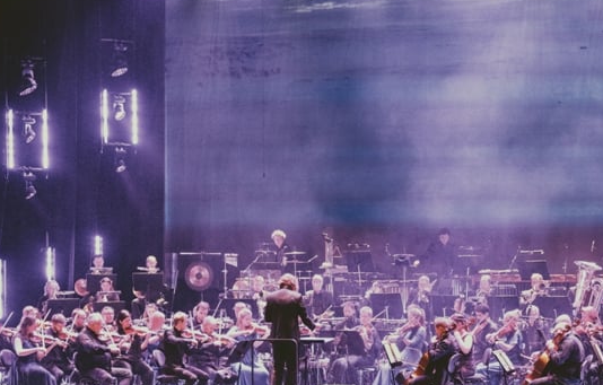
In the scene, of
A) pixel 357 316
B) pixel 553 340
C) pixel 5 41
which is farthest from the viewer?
pixel 5 41

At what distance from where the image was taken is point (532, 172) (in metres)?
19.7

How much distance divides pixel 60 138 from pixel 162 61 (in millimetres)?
2372

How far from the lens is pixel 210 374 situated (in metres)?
14.5

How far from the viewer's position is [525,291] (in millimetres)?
16199

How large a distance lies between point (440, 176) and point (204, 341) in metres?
6.67

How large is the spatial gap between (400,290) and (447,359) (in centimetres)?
425

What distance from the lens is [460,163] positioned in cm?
2009

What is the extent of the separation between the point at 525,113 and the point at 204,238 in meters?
5.64

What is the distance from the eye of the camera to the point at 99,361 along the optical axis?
14.6 metres

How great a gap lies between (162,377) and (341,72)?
7.83m

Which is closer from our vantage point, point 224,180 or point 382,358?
point 382,358

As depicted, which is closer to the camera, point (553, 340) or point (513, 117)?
point (553, 340)

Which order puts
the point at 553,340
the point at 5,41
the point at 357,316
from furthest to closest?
the point at 5,41, the point at 357,316, the point at 553,340

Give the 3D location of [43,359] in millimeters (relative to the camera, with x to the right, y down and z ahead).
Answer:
(-3144, 2035, 14985)

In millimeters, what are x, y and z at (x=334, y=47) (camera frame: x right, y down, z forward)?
(553, -2390, 20647)

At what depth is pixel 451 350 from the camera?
1331 centimetres

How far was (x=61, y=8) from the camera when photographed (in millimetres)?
19369

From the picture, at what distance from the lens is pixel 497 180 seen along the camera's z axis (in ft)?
65.2

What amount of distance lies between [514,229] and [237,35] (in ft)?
18.3

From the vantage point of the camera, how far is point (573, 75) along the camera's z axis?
19685 millimetres

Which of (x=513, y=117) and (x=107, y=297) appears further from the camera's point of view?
(x=513, y=117)

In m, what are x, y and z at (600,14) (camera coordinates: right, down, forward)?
(4.68, -2.79, 19.53)
